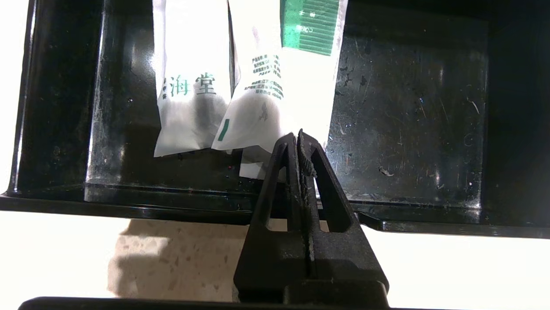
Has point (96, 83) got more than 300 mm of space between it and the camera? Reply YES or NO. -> NO
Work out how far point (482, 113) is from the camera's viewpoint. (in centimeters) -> 18.4 cm
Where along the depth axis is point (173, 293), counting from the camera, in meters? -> 0.157 m
